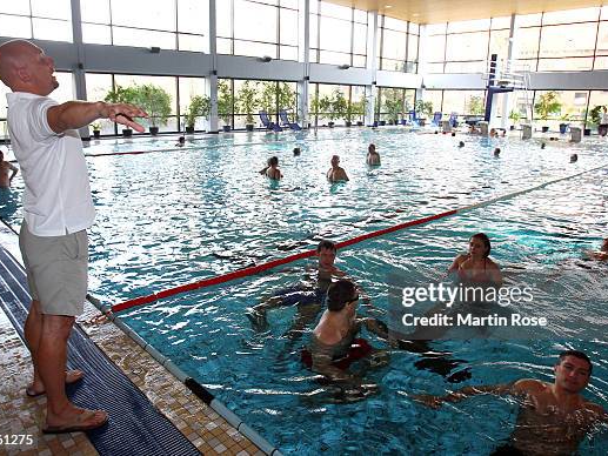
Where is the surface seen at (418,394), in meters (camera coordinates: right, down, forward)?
(0.81, 1.18, 3.50)

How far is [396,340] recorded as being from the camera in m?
4.19

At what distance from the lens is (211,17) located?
23674 millimetres

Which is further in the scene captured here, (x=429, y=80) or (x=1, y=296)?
(x=429, y=80)

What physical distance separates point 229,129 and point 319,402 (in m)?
24.0

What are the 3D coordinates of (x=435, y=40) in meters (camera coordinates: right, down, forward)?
(10.05, -14.31, 37.57)

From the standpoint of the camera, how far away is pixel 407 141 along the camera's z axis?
2302cm

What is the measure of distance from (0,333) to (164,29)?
22.2 meters

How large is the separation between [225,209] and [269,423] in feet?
19.9

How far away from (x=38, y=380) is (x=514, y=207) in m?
8.89

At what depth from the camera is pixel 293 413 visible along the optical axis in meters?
3.23

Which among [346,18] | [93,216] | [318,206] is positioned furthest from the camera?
[346,18]

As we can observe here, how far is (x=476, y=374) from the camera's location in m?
3.79

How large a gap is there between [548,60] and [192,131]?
23.6 meters

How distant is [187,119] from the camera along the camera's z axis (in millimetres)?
24271

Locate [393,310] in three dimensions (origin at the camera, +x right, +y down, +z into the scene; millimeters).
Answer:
(897, 831, 4957)

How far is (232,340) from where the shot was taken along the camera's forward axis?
421cm

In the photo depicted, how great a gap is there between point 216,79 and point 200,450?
2425cm

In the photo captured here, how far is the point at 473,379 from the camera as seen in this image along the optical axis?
12.2ft

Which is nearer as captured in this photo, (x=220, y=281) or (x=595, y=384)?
(x=595, y=384)

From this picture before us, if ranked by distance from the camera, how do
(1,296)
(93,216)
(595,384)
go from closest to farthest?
(93,216) < (595,384) < (1,296)

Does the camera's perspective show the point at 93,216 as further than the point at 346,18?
No

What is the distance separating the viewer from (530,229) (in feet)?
26.1
